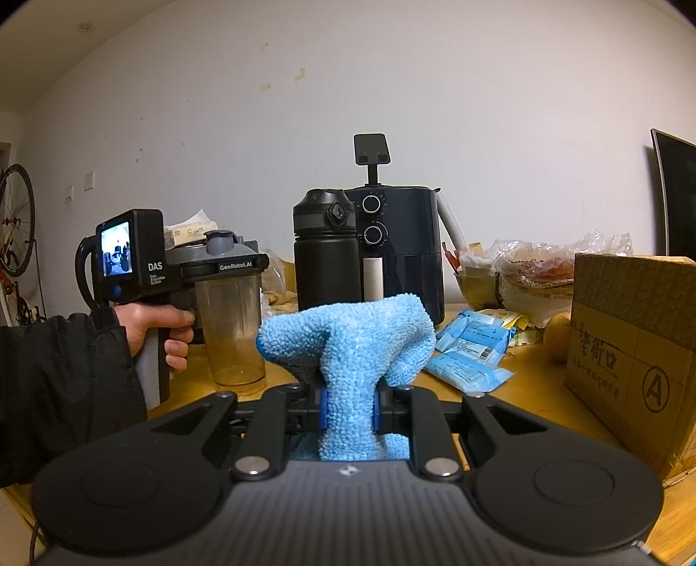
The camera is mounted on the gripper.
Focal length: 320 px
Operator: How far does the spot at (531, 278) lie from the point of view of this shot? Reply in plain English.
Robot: I'd estimate 0.447 meters.
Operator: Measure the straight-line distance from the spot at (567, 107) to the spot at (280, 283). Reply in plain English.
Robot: 1.169 meters
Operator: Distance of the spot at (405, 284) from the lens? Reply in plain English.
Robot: Close to 0.602 meters.
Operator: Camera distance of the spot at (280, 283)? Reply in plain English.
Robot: It's about 0.830 meters away.
